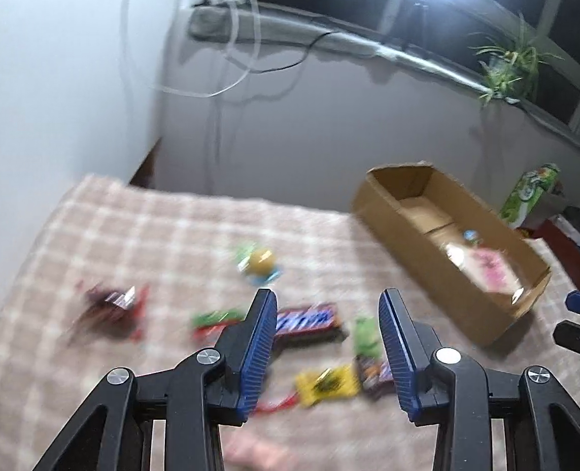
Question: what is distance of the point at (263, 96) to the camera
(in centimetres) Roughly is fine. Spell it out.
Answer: Sixty-six centimetres.

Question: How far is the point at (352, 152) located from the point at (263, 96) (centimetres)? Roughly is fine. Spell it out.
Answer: Twenty-six centimetres.

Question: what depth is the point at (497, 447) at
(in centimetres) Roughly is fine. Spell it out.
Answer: Nineteen centimetres.

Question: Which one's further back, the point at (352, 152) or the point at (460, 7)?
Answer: The point at (460, 7).

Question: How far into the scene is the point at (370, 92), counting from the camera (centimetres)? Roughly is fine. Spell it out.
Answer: Sixty-six centimetres.

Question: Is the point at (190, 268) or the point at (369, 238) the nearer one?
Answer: The point at (190, 268).

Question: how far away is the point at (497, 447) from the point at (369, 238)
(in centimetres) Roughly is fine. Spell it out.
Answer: Twenty-nine centimetres.

